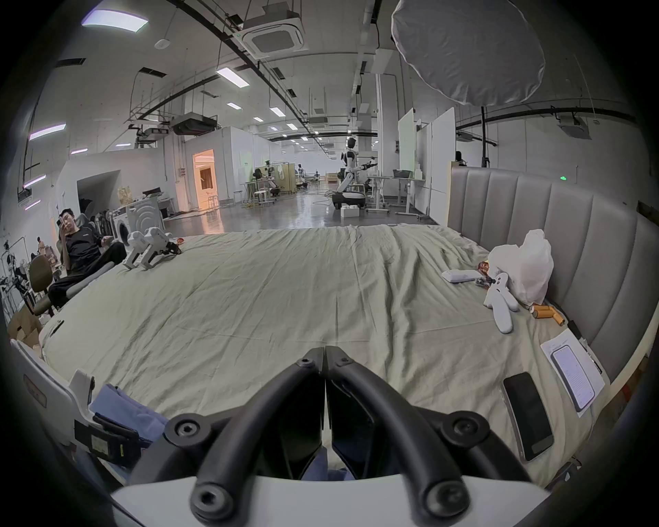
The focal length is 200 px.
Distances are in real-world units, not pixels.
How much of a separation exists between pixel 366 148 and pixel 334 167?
1.404 meters

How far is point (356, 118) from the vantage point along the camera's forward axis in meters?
5.893

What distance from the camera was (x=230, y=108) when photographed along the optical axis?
4.992 m

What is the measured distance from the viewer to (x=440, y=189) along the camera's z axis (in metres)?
2.537

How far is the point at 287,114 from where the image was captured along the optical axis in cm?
585.7

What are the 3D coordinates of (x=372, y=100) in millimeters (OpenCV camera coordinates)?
(1449, -5505, 4930)

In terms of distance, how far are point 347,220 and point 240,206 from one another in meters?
4.068

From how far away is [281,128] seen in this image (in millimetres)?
6148

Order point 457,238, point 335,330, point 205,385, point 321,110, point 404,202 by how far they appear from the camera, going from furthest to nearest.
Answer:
point 321,110 > point 404,202 > point 457,238 > point 335,330 > point 205,385

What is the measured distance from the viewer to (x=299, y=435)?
0.064 metres

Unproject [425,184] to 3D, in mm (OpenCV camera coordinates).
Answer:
(1778, -1473, 3160)

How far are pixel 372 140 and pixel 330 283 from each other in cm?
743.6

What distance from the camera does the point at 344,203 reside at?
3.864 m

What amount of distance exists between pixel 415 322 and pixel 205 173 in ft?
26.722

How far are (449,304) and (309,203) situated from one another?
199.73 inches

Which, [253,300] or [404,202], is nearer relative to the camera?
[253,300]

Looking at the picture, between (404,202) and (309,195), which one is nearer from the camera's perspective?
(404,202)

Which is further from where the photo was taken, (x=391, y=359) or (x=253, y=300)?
(x=253, y=300)

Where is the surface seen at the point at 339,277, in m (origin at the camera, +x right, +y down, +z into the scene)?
(0.028, 0.037, 0.542)

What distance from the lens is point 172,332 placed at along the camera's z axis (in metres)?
0.329

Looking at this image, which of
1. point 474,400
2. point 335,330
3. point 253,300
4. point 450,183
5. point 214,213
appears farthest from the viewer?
point 214,213

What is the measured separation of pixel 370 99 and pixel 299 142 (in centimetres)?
301.8

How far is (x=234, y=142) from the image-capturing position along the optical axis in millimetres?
5493
